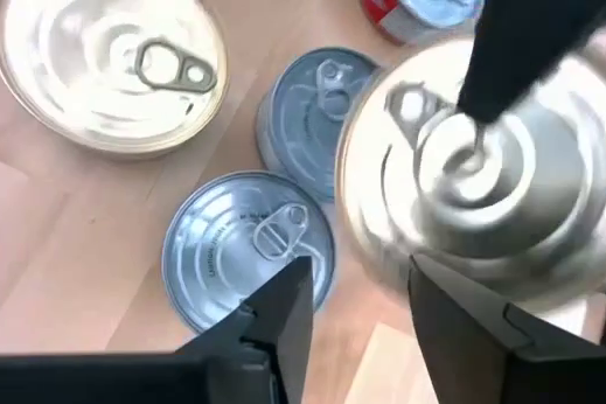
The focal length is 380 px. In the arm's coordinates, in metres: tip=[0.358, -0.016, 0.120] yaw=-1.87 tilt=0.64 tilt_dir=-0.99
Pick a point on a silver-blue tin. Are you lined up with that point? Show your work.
Silver-blue tin: at (250, 223)
Where the gripper would land, going straight down: (266, 266)
Error right in the picture ≈ -0.009 m
Error up in the picture ≈ 0.021 m
Picture right, in the arm's axes = (cos(yaw), sin(yaw)) = (cos(-1.87), sin(-1.87)) = (-0.295, -0.956)
Picture up, in the arm's axes = (-sin(yaw), cos(yaw)) = (0.956, -0.295)
Move = error right × picture right + error up × picture up = -0.009 × (-0.295, -0.956) + 0.021 × (0.956, -0.295) = (0.023, 0.002) m
Target = tip + move = (0.358, -0.016) + (0.023, 0.002) = (0.381, -0.014) m
Distance to move = √(0.023² + 0.002²) = 0.023 m
Lined up (within 0.02 m)? 0.023 ≥ 0.02, so no
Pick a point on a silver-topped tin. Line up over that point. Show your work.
Silver-topped tin: at (65, 42)
Where the gripper would land, going straight down: (266, 266)
Error right in the picture ≈ -0.089 m
Error up in the picture ≈ 0.089 m
Picture right, in the arm's axes = (cos(yaw), sin(yaw)) = (cos(-1.87), sin(-1.87)) = (-0.295, -0.956)
Picture up, in the arm's axes = (-sin(yaw), cos(yaw)) = (0.956, -0.295)
Move = error right × picture right + error up × picture up = -0.089 × (-0.295, -0.956) + 0.089 × (0.956, -0.295) = (0.111, 0.059) m
Target = tip + move = (0.358, -0.016) + (0.111, 0.059) = (0.469, 0.043) m
Distance to move = √(0.111² + 0.059²) = 0.126 m
Already lined up (within 0.02 m)? 0.126 ≥ 0.02, so no
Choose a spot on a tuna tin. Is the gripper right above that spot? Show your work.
Tuna tin: at (413, 21)
Where the gripper would land, going straight down: (266, 266)
Error right in the picture ≈ 0.093 m
Error up in the picture ≈ 0.155 m
Picture right, in the arm's axes = (cos(yaw), sin(yaw)) = (cos(-1.87), sin(-1.87)) = (-0.295, -0.956)
Picture up, in the arm's axes = (-sin(yaw), cos(yaw)) = (0.956, -0.295)
Move = error right × picture right + error up × picture up = 0.093 × (-0.295, -0.956) + 0.155 × (0.956, -0.295) = (0.121, -0.135) m
Target = tip + move = (0.358, -0.016) + (0.121, -0.135) = (0.479, -0.151) m
Distance to move = √(0.121² + (-0.135)²) = 0.181 m
Lined up (within 0.02 m)? 0.181 ≥ 0.02, so no
